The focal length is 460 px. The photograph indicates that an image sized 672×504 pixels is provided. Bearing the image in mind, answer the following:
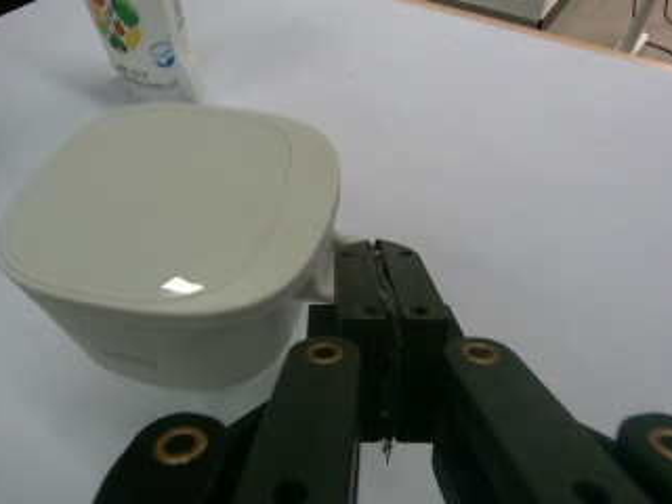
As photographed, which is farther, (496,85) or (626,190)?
(496,85)

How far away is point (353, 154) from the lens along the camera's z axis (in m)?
0.303

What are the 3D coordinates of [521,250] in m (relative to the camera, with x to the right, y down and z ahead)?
(0.102, -0.001, 0.251)

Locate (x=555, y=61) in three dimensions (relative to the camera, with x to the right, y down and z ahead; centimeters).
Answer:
(17.4, -15.1, 36.0)

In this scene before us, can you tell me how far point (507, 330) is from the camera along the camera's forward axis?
22.3 cm

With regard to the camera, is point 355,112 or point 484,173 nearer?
point 484,173

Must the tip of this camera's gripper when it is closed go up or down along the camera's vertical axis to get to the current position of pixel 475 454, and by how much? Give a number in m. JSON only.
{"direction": "down", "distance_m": 0.020}

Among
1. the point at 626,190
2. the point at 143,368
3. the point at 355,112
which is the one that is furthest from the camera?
the point at 355,112

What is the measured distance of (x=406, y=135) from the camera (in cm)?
31.2

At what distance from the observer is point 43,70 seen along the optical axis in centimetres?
37.9

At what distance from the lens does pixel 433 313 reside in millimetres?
81

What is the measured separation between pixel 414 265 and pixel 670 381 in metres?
0.176

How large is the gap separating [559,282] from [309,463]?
8.75 inches

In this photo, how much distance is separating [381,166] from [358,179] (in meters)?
0.019

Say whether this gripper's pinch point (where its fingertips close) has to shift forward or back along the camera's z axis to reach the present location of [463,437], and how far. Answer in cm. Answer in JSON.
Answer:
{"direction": "back", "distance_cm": 4.5}

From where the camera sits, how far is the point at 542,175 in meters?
0.285

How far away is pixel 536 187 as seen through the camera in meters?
0.279

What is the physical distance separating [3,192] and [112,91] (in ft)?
0.378

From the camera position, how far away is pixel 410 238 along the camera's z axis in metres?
0.259

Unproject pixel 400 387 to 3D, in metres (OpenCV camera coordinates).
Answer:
(0.011, 0.024, 0.081)

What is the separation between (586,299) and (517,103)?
0.163 metres

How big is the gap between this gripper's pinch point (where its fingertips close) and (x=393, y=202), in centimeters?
17.0

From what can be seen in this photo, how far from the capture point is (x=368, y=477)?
0.184 metres

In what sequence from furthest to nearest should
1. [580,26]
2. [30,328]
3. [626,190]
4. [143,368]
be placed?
[580,26] → [626,190] → [30,328] → [143,368]

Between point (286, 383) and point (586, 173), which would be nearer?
point (286, 383)

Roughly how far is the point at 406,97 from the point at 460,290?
169 mm

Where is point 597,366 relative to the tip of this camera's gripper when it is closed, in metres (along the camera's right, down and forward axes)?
(0.113, 0.046, 0.098)
